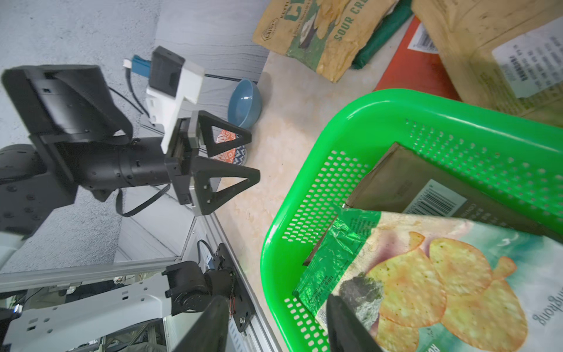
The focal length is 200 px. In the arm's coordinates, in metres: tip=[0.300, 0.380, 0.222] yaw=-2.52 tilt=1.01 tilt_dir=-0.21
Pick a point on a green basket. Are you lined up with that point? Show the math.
Green basket: at (501, 152)
Going straight down, the gripper lands at: (393, 266)
Offset right in the picture ≈ 0.085 m
Offset up in the picture ≈ 0.083 m
Picture right, in the arm's axes = (cos(yaw), sin(yaw)) = (cos(-2.52), sin(-2.52)) = (-0.813, -0.582)
Picture up, in the arm's axes = (-sin(yaw), cos(yaw)) = (0.582, -0.813)
Move = offset right × picture right + offset up × picture up = 0.085 × (-0.813, -0.582) + 0.083 × (0.582, -0.813) = (-0.021, -0.117) m
Goal = tip + move = (0.300, 0.380) + (-0.021, -0.117) = (0.279, 0.263) m
Length of the move = √((-0.021)² + (-0.117)²) = 0.119 m
Lined up (within 0.02 m)? 0.119 ≥ 0.02, so no
